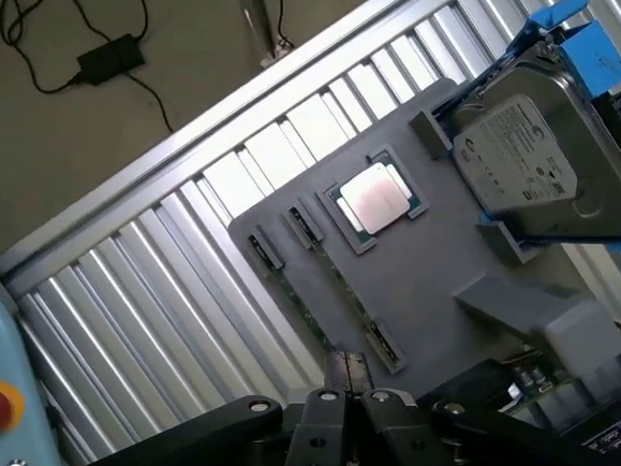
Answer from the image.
> How far is the processor chip @ x=376, y=197 from where the picture was taken? Write numbers in words.
Thirty-one centimetres.
> How wide should I open the fingers to get around the processor chip @ x=376, y=197? Write numbers in words.
Five centimetres.
